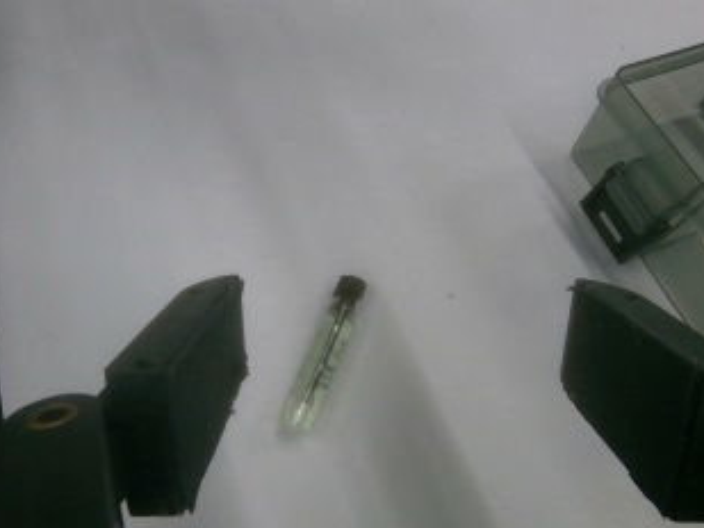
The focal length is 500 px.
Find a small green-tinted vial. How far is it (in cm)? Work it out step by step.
Position in the image: (324, 358)
Opposite edges: (292, 431), (356, 278)
Span in the image = sqrt((356 - 292)^2 + (431 - 278)^2) = 166 px
Physical span: about 5.1 cm
Distance = focal length * physical span / span in the image = 500 * 5.1 / 166 = 15.4 cm
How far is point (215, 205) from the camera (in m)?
0.18
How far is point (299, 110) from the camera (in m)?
0.20
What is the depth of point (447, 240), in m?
0.18
